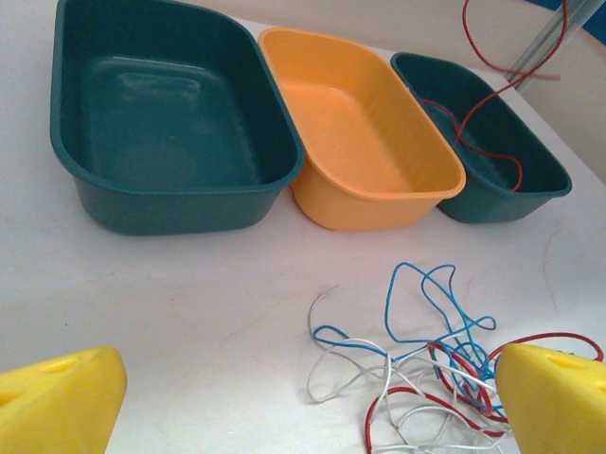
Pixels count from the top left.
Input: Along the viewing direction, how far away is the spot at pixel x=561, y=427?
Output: roughly 2.8 inches
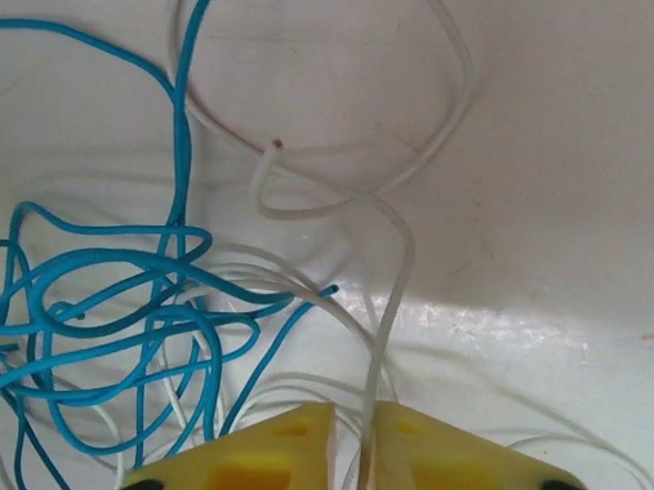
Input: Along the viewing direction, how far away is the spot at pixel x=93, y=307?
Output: roughly 5.4 inches
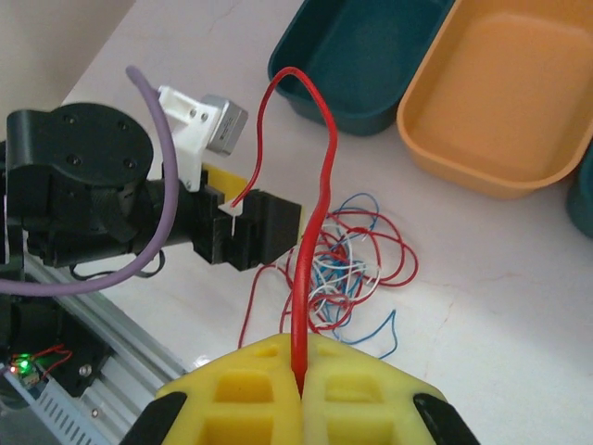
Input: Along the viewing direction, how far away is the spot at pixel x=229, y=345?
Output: roughly 16.1 inches
